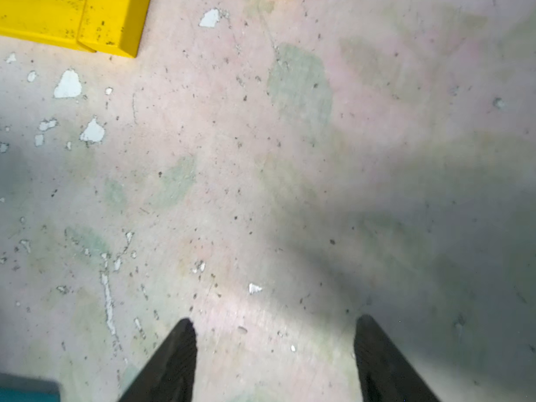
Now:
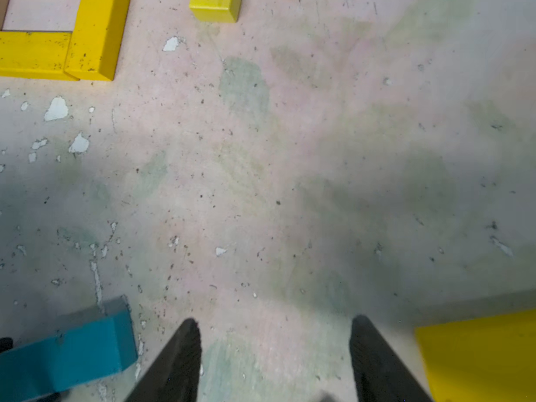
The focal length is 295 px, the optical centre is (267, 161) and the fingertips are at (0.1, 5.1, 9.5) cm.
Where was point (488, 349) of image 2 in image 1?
out of view
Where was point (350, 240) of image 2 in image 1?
[423, 304]
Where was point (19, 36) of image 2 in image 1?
out of view
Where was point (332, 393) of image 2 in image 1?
out of view
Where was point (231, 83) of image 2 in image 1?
[284, 79]
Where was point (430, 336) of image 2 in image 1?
out of view
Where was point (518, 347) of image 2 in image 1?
out of view
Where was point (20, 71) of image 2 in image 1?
[26, 34]
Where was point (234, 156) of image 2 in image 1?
[280, 174]
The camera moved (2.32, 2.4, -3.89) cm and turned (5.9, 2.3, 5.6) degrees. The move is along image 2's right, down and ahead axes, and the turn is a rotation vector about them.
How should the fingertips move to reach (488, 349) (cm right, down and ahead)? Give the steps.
Match in image 1: out of view, so can't triangulate
Depth ≈ 13.3 cm
Right of the camera ≈ 10.0 cm
Down from the camera ≈ 7.9 cm
Offset = (right, down, depth) - fingertips = (10.0, 7.9, 13.3) - (0.1, 5.1, 9.5) = (9.9, 2.8, 3.8) cm
Is that point where the fingertips would close? no
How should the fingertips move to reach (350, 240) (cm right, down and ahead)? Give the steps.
Match in image 1: (423, 304)
Lens distortion: small
With the camera's turn undone = (423, 304) rotated by (-5.9, -2.3, -5.6) degrees = (431, 324)
Shift in y = 324 - 240 = 84 px
Pixels from centre = 324 - 161 = 163 px
Depth = (focal length × move down - pixels from centre × move ahead) / shift = (295 × 2.4 - 163 × (-3.89)) / 84 = (708 - (-634.07)) / 84 = 1342.07 / 84 = 16.0 cm
Right of the camera ≈ 4.5 cm
Down from the camera ≈ 4.0 cm
Offset = (right, down, depth) - fingertips = (4.5, 4.0, 16.0) - (0.1, 5.1, 9.5) = (4.4, -1.1, 6.5) cm
Is that point where the fingertips would close? no
